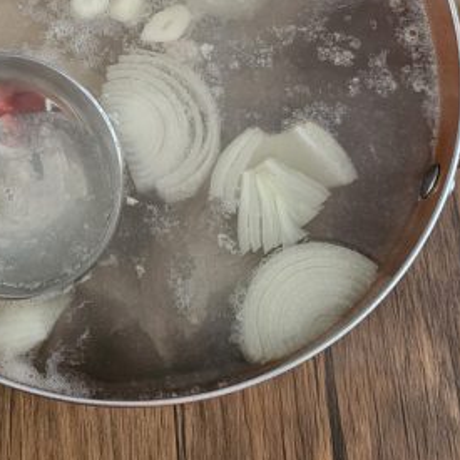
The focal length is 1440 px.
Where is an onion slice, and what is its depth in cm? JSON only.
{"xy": [163, 122], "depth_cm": 64.3}
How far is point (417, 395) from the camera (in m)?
0.657
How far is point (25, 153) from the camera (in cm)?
62.9
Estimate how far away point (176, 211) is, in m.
0.632
